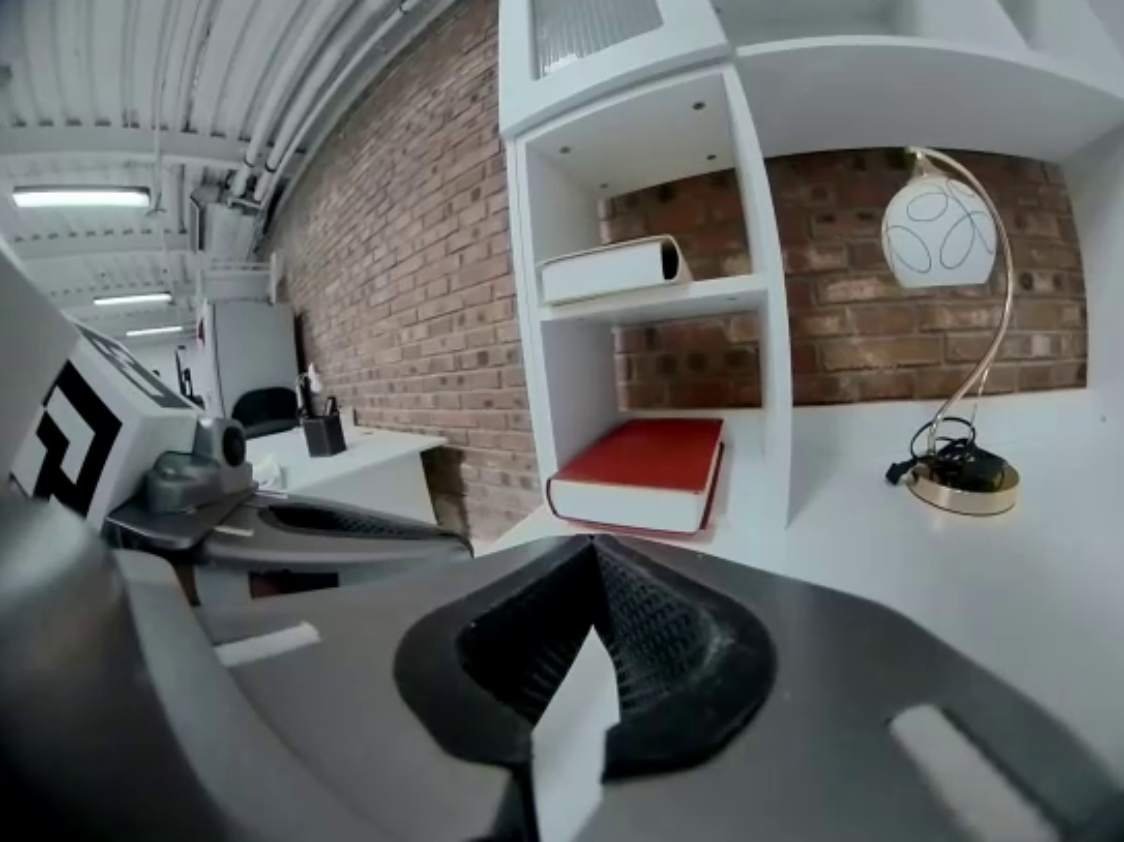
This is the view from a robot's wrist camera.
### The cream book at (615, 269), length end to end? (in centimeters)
The length of the cream book at (615, 269) is about 15.7 centimeters.

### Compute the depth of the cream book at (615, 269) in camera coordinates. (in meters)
The cream book at (615, 269) is at a depth of 0.309 meters.

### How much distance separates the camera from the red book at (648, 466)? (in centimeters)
Relative to the camera, the red book at (648, 466) sits at a depth of 34.0 centimeters.

